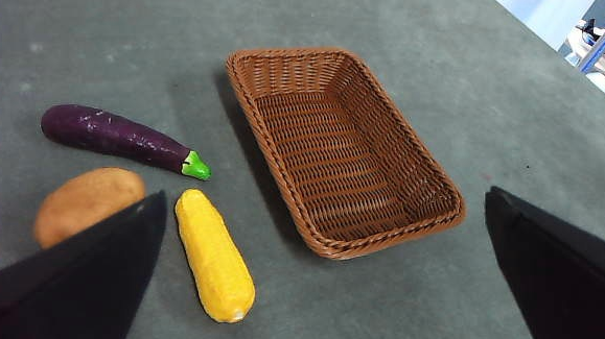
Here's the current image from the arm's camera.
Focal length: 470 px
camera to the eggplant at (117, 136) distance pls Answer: Roughly 47.2 cm
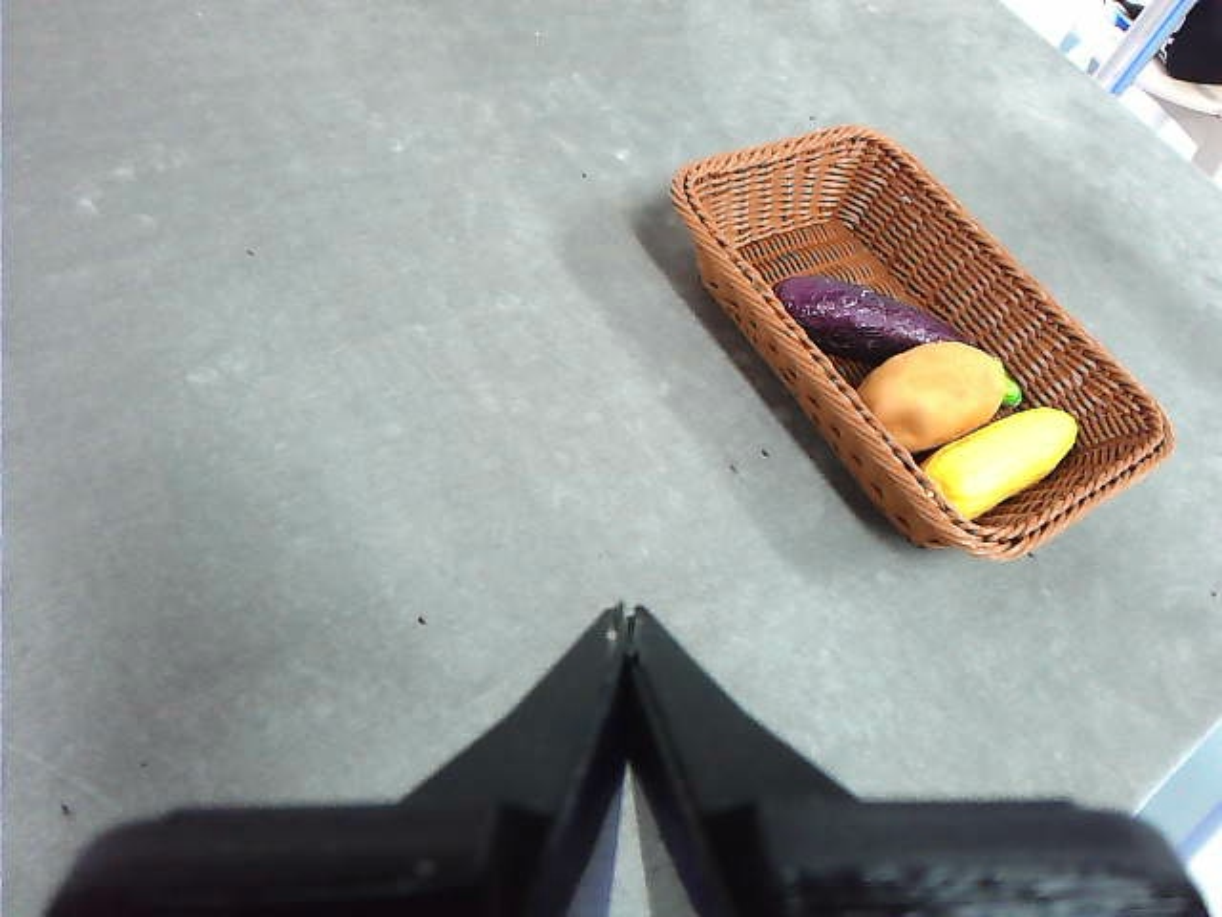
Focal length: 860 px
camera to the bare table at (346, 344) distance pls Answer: Roughly 46.9 cm
